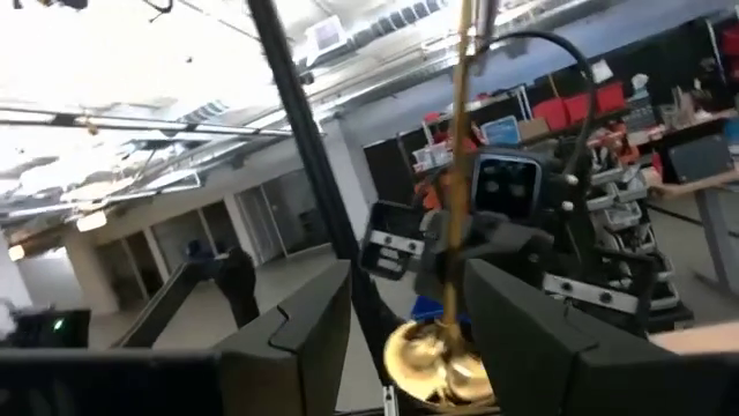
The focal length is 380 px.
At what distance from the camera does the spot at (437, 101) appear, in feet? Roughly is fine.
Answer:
About 16 ft.
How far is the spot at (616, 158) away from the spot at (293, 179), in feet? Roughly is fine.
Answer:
About 14 ft.
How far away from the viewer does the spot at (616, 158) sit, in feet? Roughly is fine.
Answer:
About 6 ft.
